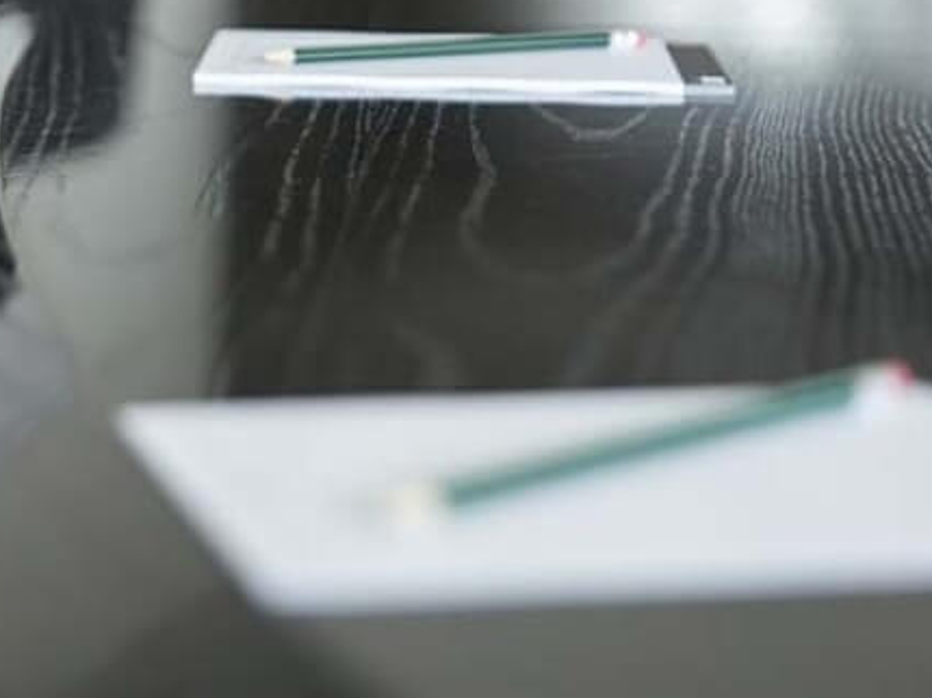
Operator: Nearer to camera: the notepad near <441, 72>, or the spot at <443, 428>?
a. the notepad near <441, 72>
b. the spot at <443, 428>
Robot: b
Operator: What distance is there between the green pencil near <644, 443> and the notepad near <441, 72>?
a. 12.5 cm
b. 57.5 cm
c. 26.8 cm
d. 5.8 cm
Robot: b
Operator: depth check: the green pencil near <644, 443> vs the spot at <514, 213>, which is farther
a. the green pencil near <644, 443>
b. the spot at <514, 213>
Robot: b
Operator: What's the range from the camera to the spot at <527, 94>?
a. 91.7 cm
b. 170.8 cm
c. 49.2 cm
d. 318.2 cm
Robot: b
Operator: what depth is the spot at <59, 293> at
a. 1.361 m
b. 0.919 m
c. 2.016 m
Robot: a
